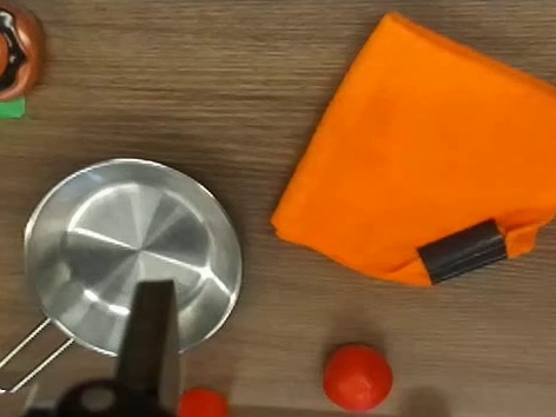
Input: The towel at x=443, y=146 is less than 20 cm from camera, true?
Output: No.
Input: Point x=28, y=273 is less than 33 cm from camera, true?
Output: No.
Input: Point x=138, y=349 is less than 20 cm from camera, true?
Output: Yes.
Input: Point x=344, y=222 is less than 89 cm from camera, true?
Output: Yes.
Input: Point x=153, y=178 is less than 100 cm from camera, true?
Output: Yes.
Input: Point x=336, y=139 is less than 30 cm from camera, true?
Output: No.
